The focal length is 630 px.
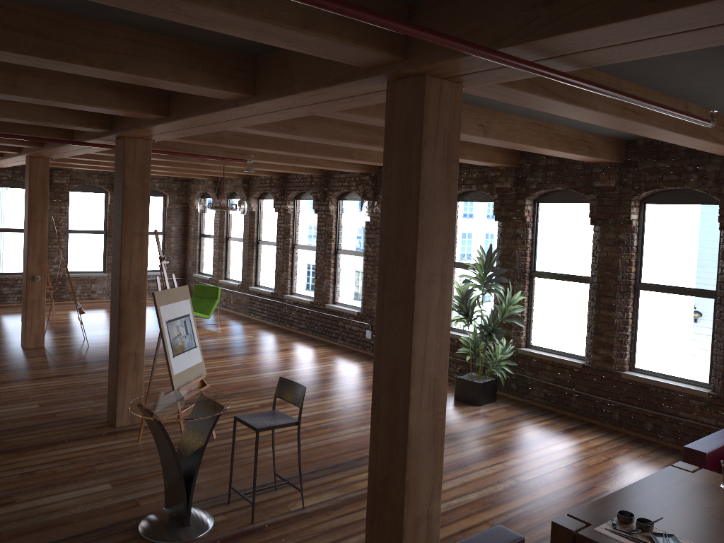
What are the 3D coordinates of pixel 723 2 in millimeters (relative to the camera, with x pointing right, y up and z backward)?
(1150, 764, -1992)

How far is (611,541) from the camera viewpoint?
11.8 feet

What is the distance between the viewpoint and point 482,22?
2.70 metres

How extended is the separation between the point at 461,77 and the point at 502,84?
0.45 meters

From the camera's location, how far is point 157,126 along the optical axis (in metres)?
5.65

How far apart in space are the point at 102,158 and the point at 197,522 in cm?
767

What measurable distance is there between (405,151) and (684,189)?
4.99 m

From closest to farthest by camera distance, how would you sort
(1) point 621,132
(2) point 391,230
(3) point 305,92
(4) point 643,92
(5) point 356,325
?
(2) point 391,230, (3) point 305,92, (4) point 643,92, (1) point 621,132, (5) point 356,325

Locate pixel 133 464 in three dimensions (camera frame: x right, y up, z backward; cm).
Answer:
(-209, -203, -572)

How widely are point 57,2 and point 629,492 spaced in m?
4.64

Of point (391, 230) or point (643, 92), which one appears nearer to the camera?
point (391, 230)

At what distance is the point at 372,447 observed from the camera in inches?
135

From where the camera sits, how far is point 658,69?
404cm

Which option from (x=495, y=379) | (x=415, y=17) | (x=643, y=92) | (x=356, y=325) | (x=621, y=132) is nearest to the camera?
(x=415, y=17)

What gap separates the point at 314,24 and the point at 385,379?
5.97 ft

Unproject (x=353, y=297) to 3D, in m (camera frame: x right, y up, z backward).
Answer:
(-0.15, -1.00, -11.47)

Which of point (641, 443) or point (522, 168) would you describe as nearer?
point (641, 443)

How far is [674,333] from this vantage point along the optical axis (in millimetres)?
7025

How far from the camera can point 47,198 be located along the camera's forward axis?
33.2ft

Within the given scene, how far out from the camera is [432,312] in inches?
129

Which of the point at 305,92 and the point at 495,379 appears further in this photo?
the point at 495,379

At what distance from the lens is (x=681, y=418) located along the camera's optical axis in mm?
6770

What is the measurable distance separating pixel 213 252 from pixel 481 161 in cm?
931
